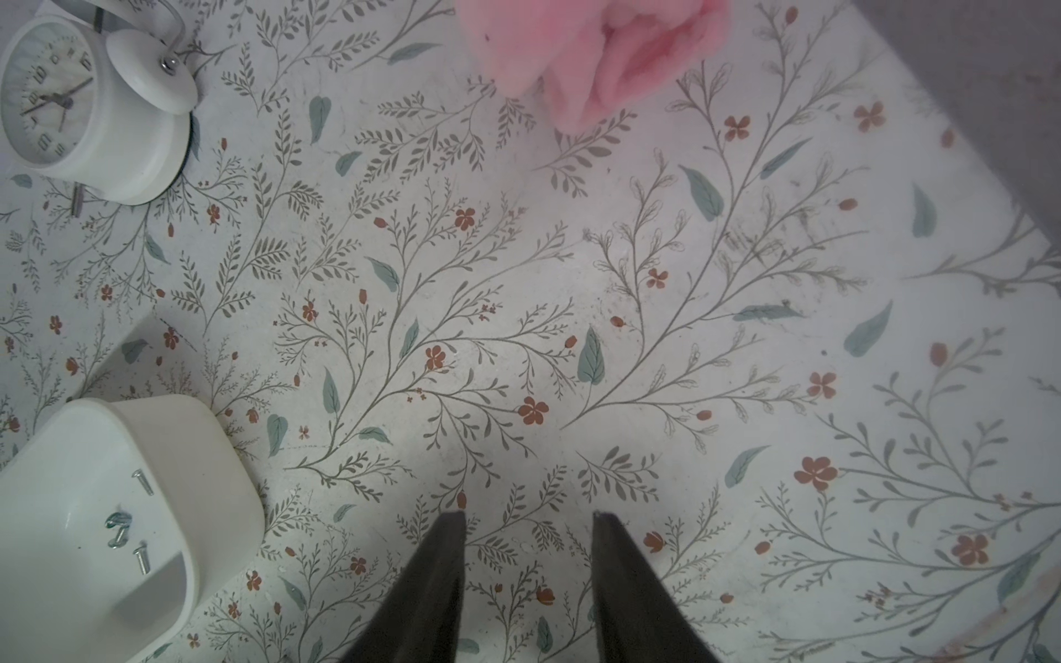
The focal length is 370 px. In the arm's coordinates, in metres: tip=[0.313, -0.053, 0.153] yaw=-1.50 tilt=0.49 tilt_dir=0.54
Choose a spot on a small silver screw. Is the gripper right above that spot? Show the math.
Small silver screw: at (141, 551)
Spot straight below the gripper: (582, 404)
Offset right in the image ≈ -0.388 m
Offset up in the image ≈ -0.146 m
Image right, in the arm's axes = (cos(yaw), sin(yaw)) = (cos(-1.50), sin(-1.50)) = (0.071, -0.997)
Image up, in the arm's axes = (-sin(yaw), cos(yaw)) = (0.997, 0.071)
Move = offset right × image right + offset up × image up = -0.388 × (0.071, -0.997) + (-0.146) × (0.997, 0.071) = (-0.173, 0.376) m
Goal = tip + move = (0.313, -0.053) + (-0.173, 0.376) = (0.140, 0.323) m
Distance to move = √((-0.173)² + 0.376²) = 0.414 m
Lined up (within 0.02 m)? 0.414 ≥ 0.02, so no
